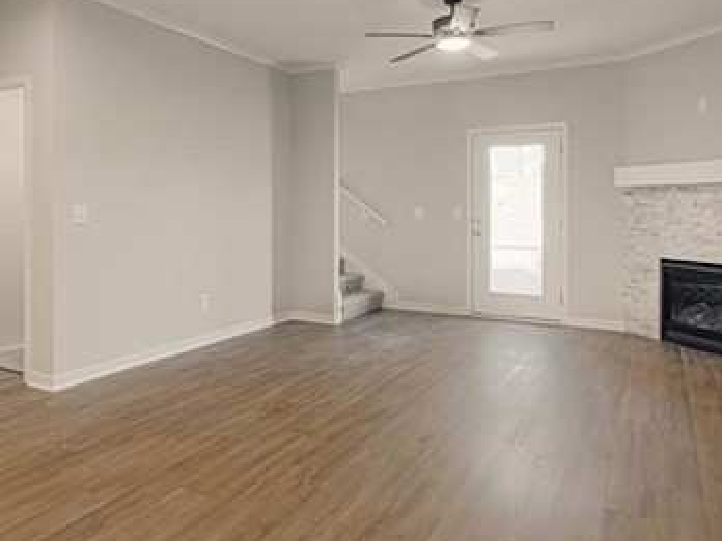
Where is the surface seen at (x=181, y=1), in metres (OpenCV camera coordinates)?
(-1.36, -2.03, 4.45)

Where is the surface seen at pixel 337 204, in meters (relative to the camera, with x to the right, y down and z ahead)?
(-0.28, -0.73, 6.72)

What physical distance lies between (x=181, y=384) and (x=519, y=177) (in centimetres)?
447

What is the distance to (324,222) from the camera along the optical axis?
6.75 metres

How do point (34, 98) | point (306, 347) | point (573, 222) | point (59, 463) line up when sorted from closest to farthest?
1. point (59, 463)
2. point (34, 98)
3. point (306, 347)
4. point (573, 222)

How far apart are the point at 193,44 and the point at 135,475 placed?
374 cm

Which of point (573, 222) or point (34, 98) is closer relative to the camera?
point (34, 98)

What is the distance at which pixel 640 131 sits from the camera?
20.8ft

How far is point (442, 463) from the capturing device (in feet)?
10.8

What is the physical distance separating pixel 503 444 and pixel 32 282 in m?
3.21

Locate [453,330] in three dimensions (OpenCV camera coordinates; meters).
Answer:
(0.91, 0.58, 6.58)

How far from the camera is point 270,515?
8.82ft

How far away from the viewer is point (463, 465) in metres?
3.27

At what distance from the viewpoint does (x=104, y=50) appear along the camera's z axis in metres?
4.33

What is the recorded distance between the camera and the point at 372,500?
112 inches

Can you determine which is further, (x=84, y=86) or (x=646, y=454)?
(x=84, y=86)

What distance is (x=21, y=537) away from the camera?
241 cm

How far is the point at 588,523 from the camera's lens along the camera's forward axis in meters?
2.74

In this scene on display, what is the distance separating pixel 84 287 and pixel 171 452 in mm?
1664

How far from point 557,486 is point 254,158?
4259 mm

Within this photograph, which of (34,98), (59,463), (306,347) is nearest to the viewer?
(59,463)

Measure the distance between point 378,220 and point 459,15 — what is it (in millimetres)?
3619

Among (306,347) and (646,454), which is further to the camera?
(306,347)
